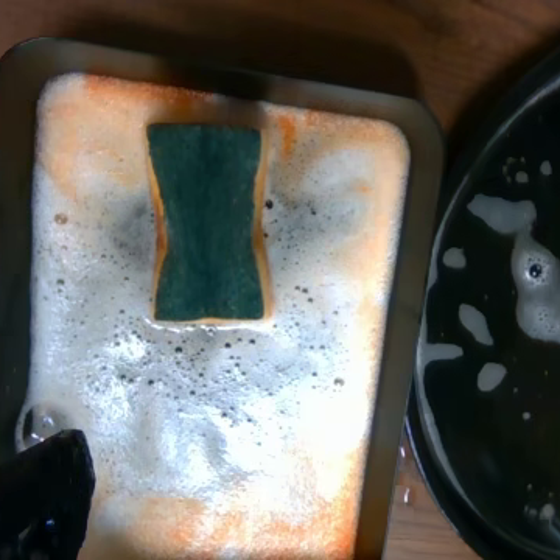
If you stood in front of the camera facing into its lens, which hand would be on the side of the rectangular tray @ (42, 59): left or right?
Right.
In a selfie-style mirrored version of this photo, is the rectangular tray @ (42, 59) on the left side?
No.
